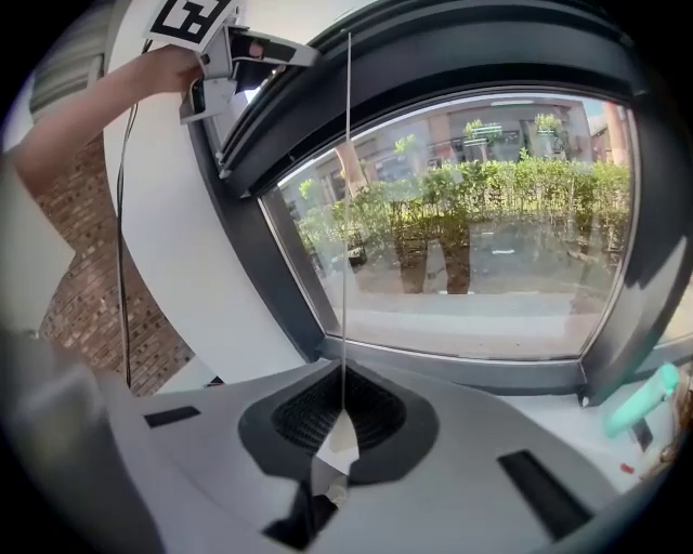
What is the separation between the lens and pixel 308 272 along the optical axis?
1.855ft

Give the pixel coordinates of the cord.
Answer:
(348, 216)

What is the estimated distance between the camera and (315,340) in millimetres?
611

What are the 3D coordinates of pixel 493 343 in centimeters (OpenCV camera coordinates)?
(41.9, 18.4, 35.4)

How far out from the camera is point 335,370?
96 mm

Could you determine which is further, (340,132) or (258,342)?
(258,342)

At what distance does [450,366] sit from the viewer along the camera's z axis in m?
0.384

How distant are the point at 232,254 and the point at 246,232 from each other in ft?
0.257

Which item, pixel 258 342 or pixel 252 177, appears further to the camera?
pixel 258 342

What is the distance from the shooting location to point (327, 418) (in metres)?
0.083

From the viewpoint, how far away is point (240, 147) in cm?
24.3

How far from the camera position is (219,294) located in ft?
1.294

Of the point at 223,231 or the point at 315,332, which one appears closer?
the point at 223,231

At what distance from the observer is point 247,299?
45.7 cm

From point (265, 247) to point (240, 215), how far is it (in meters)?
0.116

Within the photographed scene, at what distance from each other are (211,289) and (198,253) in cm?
10.3

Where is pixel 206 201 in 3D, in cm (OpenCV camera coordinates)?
(-38.3, -21.2, 34.3)

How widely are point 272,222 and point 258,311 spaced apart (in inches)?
11.17
